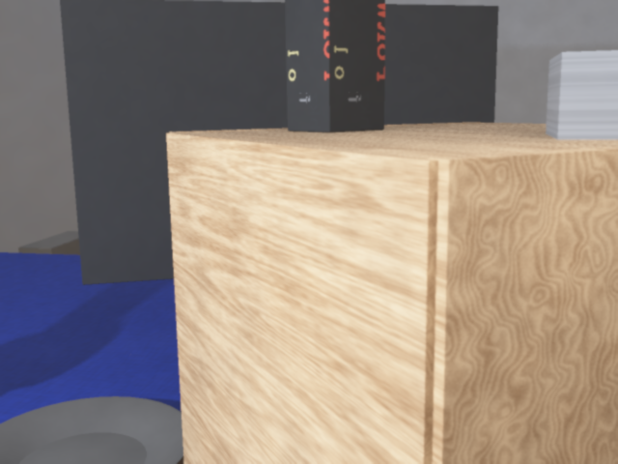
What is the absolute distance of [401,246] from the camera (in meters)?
0.216

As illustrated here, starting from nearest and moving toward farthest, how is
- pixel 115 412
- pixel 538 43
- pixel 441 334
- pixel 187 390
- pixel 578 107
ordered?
pixel 441 334, pixel 578 107, pixel 187 390, pixel 115 412, pixel 538 43

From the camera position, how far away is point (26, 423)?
653 mm

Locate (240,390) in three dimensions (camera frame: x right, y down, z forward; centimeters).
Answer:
(-3.7, 8.6, 36.5)

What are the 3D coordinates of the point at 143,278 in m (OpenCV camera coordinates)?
(-0.223, 0.063, 0.903)

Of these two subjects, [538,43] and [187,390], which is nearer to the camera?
[187,390]

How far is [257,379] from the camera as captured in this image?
0.342m

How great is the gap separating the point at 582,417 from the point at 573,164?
9.2cm

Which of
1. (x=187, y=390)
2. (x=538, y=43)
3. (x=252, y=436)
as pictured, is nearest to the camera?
(x=252, y=436)

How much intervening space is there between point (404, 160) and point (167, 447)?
487mm

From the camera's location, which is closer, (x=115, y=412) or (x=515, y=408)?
(x=515, y=408)

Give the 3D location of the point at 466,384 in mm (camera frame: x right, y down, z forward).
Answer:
(50, 48, 213)

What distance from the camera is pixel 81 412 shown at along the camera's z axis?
681 mm

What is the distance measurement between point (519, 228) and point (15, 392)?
27.93 inches

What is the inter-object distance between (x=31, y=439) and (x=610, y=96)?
586mm

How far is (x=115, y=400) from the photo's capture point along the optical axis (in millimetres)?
694

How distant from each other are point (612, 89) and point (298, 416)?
19.7cm

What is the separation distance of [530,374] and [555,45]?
9.815 ft

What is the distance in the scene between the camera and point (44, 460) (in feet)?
2.002

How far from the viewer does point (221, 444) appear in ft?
1.332

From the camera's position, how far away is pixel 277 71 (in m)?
0.891

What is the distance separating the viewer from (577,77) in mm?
291

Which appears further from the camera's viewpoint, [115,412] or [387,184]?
[115,412]
